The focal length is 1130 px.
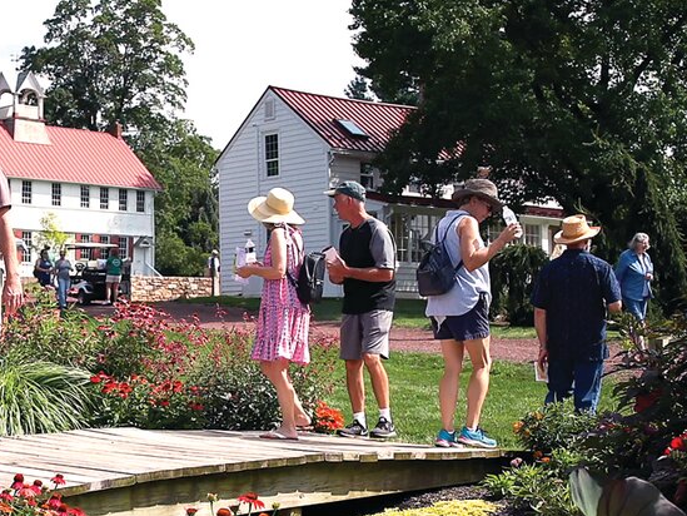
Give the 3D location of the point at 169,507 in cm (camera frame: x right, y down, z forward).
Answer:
(-84, 122, 544)

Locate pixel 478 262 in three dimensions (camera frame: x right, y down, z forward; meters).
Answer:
(0.74, 0.03, 6.75)

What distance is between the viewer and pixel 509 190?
30.5 metres

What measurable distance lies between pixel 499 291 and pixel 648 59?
22.6 ft

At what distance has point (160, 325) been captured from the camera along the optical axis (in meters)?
8.89

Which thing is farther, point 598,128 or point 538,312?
point 598,128

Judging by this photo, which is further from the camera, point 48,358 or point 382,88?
point 382,88

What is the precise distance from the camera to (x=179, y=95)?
58.6 metres

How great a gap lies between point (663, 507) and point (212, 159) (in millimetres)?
62010

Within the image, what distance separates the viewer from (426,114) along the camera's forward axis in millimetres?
28157

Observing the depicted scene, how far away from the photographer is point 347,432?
7.36 metres

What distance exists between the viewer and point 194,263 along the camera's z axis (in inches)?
2072

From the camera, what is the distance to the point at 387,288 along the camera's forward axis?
7.05 meters

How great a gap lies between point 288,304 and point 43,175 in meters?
41.0

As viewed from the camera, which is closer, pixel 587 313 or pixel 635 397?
pixel 635 397

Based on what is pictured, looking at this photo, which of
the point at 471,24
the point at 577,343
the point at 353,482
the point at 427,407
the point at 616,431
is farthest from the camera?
the point at 471,24

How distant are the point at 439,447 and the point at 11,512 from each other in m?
3.59

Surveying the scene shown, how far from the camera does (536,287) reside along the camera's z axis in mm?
7814

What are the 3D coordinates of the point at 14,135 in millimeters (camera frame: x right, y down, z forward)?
(-13848, -5259, 46855)

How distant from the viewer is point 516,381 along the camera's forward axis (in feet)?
42.1

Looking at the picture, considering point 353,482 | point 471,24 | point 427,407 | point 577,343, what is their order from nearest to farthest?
1. point 353,482
2. point 577,343
3. point 427,407
4. point 471,24

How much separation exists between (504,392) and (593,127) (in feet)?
54.6

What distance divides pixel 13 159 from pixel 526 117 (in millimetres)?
25923
